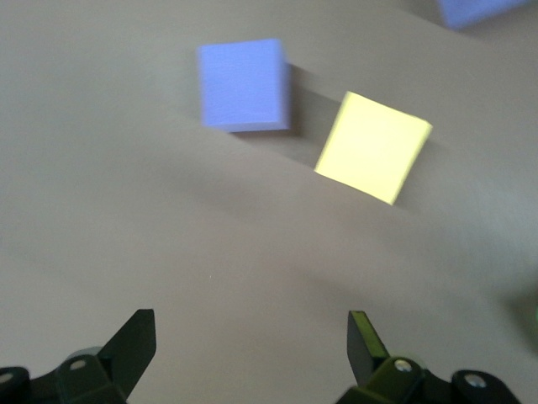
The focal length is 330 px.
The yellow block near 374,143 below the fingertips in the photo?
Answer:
No.
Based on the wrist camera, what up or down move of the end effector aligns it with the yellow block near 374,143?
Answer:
10.0 cm up.
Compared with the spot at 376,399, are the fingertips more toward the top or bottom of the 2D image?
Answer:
Top.
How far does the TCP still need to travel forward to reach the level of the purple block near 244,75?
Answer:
About 9.3 cm.
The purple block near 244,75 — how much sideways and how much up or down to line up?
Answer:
1.0 cm to the left, 15.2 cm up.
